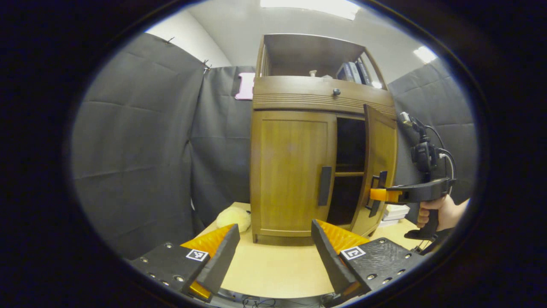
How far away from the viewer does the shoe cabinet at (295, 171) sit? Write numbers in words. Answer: Forty-two centimetres.
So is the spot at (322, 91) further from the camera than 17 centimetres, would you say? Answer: Yes.
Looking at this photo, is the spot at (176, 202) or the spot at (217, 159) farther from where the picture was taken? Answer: The spot at (217, 159).
